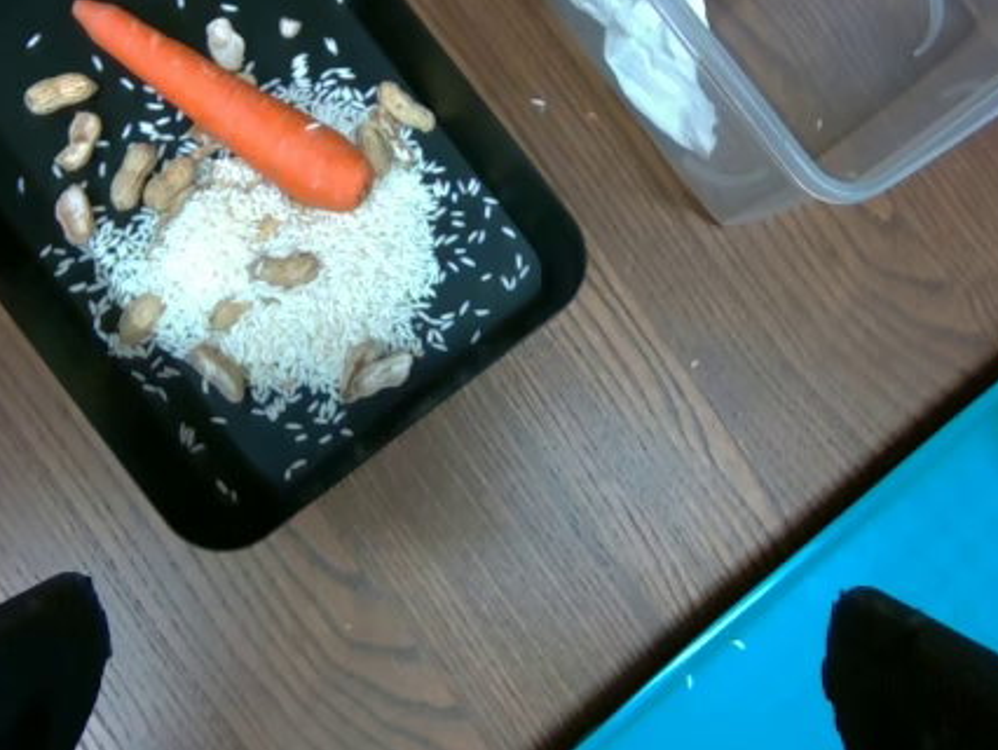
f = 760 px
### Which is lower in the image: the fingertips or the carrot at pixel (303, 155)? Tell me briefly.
The fingertips are lower in the image.

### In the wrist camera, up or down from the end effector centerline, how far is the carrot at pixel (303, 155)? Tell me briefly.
11 mm up in the tool frame.

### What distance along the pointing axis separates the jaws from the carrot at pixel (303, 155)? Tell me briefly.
Roughly 219 mm ahead of the tips.

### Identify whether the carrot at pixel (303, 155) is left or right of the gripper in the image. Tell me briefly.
Left, as far as I can tell.

